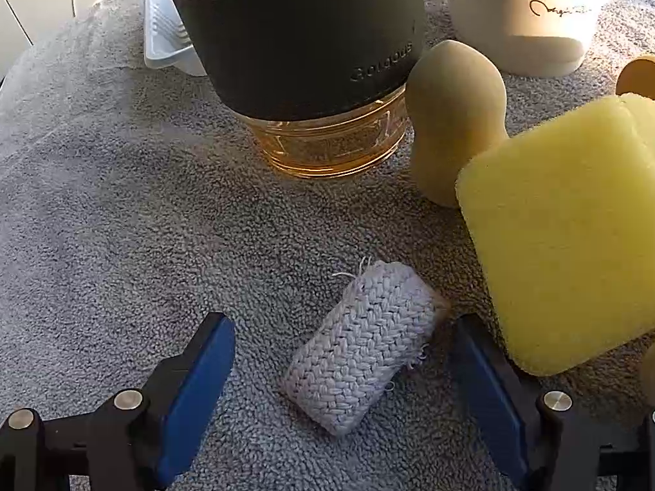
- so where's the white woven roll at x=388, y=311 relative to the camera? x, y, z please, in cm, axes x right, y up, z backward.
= (1.3, -2.6, -10.6)
